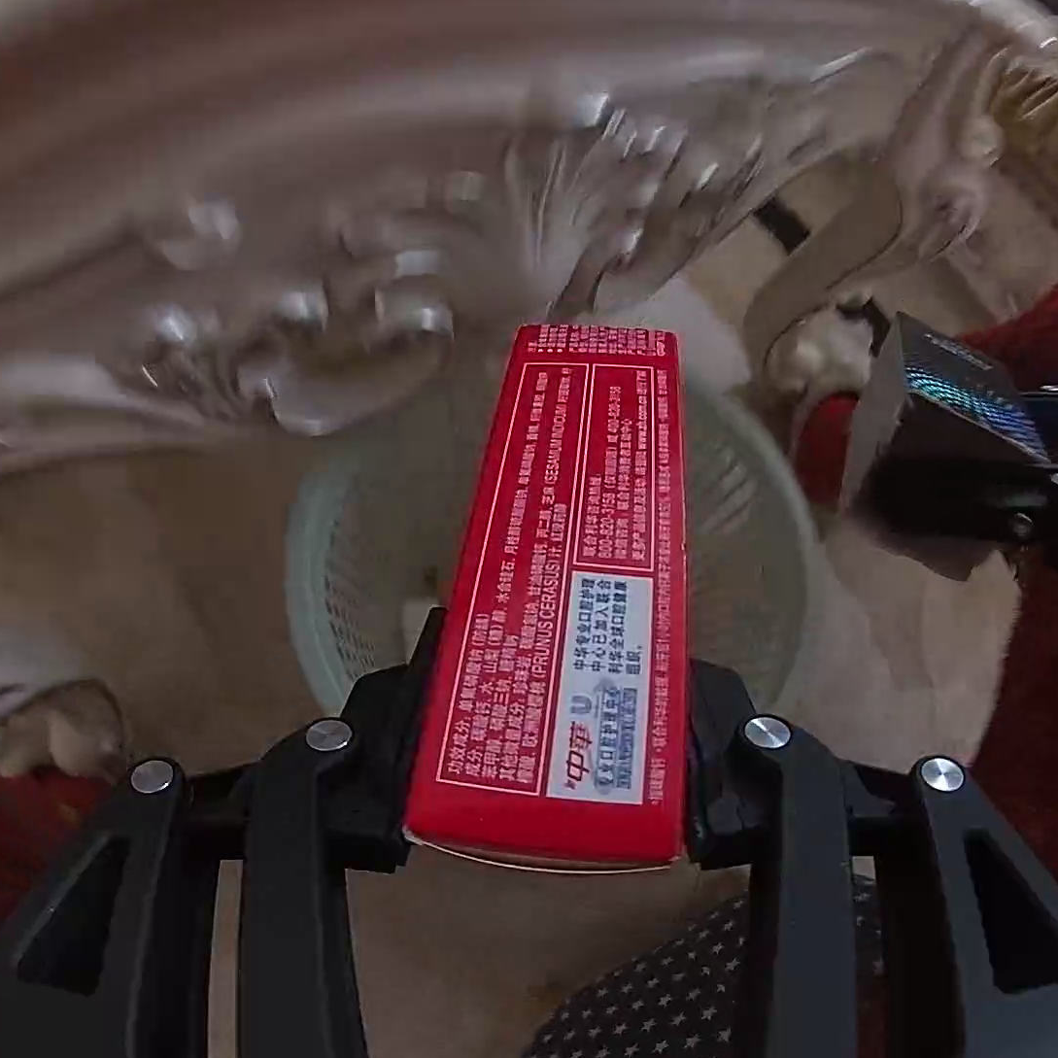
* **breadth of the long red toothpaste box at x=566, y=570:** 3.3 centimetres
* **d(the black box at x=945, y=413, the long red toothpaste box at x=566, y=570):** 7.9 centimetres
